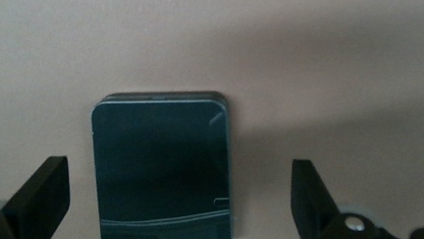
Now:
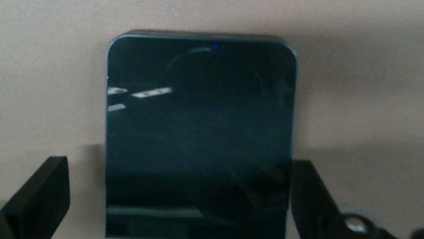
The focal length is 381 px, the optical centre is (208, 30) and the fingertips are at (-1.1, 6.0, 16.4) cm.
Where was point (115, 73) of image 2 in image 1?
[98, 127]
